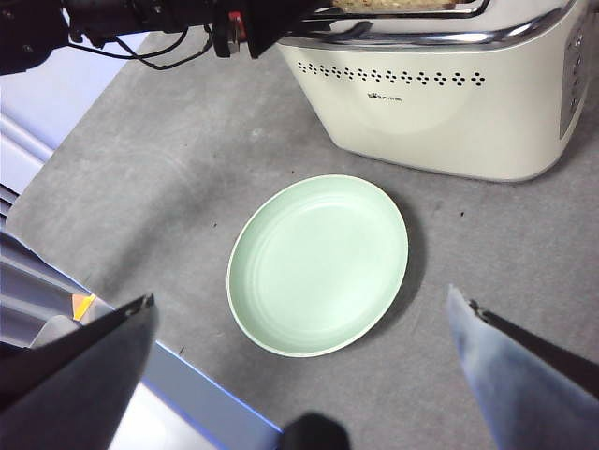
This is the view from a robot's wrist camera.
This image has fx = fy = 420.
Between the spot at [73, 430] and the plate near [318, 263], the object deeper in the scene is the plate near [318, 263].
The depth at the spot at [372, 102] is 372 millimetres.
For the spot at [442, 245] versus the spot at [538, 114], the deeper object is the spot at [442, 245].
Looking at the spot at [65, 397] and the spot at [444, 202], the camera sits closer to the spot at [65, 397].
The spot at [50, 382] appears at a camera distance of 81 millimetres.
The distance separating the spot at [50, 382] and the plate near [318, 263] is roughly 365 millimetres.
The distance from the spot at [73, 430] to the spot at [372, 102] is 338 millimetres.
